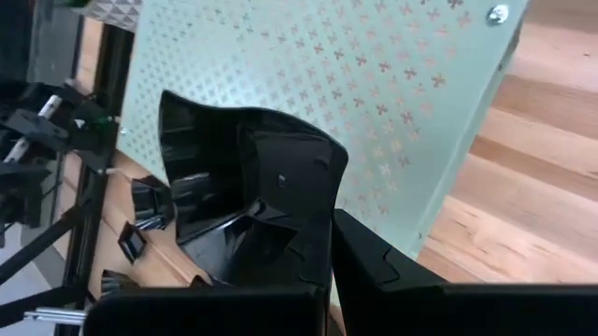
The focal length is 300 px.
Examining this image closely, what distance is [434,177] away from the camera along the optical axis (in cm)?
16.8

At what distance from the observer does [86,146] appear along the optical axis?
565 millimetres

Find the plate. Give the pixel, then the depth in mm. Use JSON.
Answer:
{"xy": [234, 177], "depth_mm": 146}

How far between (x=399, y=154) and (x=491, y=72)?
2.41 inches

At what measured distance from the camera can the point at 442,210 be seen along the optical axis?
0.289 m

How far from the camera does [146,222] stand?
503mm

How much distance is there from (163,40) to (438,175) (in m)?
0.268

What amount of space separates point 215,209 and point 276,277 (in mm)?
97

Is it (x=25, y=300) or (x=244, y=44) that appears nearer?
(x=244, y=44)

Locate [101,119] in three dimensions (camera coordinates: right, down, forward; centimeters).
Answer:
(-37.9, -9.2, 56.3)

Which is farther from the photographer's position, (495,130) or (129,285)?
(129,285)

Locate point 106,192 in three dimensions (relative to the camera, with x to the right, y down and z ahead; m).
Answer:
(-0.402, 0.050, 0.615)

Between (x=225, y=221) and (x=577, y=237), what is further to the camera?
(x=577, y=237)

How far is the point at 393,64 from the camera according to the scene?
176 millimetres

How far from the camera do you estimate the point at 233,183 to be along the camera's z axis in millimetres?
147

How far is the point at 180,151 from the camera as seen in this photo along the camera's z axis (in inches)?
5.93

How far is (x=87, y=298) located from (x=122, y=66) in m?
0.527

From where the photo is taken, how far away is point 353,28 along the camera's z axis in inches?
7.35
